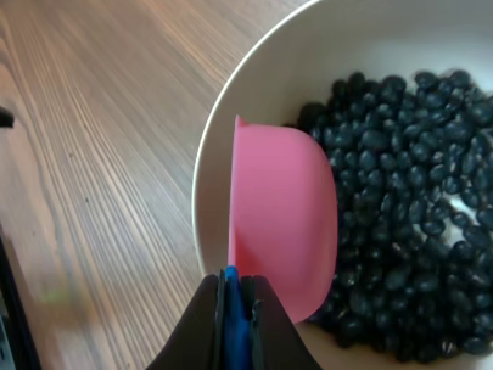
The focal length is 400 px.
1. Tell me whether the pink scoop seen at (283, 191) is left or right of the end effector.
Right.
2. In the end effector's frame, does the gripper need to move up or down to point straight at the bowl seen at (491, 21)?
Up.
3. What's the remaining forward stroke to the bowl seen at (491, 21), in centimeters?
8.3cm.
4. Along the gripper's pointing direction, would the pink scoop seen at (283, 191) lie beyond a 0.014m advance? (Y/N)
Y.
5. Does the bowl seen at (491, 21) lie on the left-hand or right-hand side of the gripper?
Right.
